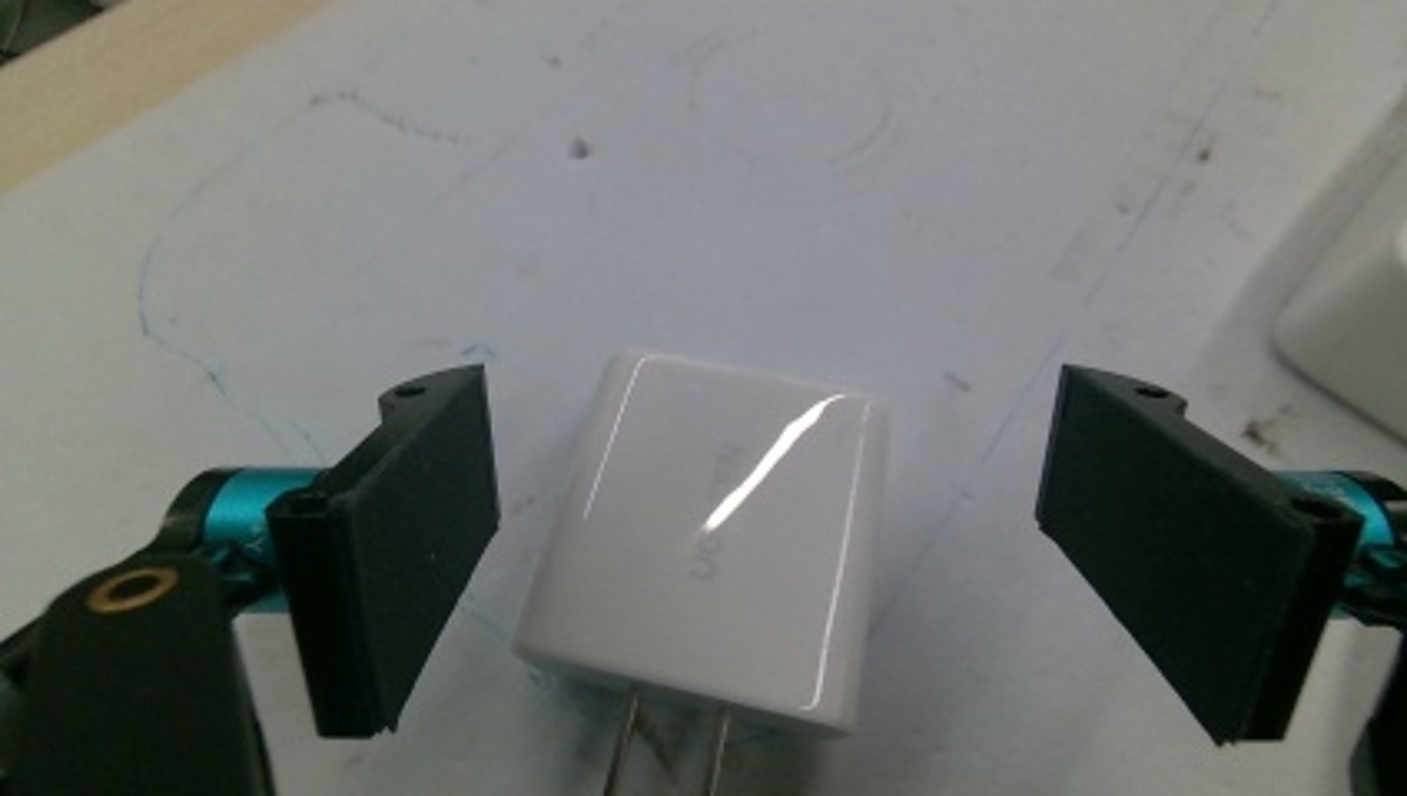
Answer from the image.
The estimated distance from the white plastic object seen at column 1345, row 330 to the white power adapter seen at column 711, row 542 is 12.6 cm.
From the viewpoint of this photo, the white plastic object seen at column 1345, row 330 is 13.3 cm away.
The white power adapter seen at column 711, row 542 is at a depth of 10.4 cm.
